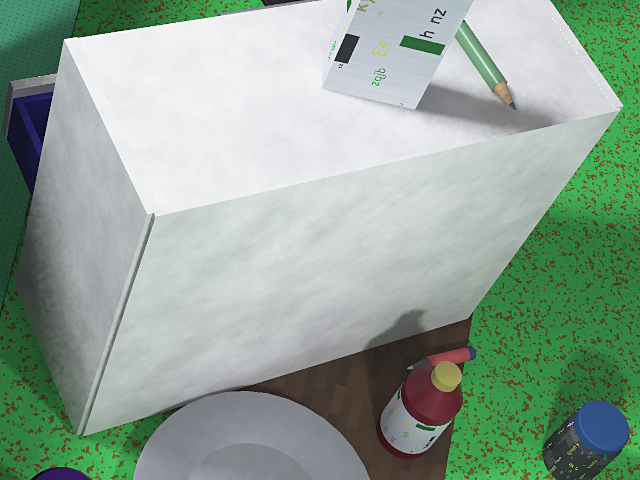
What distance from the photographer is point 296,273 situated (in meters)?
1.276

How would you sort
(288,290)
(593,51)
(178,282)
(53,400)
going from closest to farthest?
(178,282)
(288,290)
(53,400)
(593,51)

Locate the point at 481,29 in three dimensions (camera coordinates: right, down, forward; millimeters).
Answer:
(160, -209, 1306)

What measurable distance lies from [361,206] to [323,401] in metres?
0.345

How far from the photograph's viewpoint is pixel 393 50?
115.4 centimetres

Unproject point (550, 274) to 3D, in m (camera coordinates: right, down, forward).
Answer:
(0.297, 0.044, 1.695)

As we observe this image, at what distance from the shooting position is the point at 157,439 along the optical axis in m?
1.381

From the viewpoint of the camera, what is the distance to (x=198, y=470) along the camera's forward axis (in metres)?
1.389

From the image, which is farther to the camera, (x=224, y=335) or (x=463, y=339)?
(x=463, y=339)

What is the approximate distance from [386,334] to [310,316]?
0.175 metres

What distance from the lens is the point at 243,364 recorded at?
141.0cm

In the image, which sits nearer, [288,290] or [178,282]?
[178,282]

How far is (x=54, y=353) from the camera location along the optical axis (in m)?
1.378

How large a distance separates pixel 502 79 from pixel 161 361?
0.433 metres

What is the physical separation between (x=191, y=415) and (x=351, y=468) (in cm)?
18.3

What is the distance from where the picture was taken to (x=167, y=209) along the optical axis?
3.510 ft

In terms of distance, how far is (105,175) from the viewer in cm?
112.5

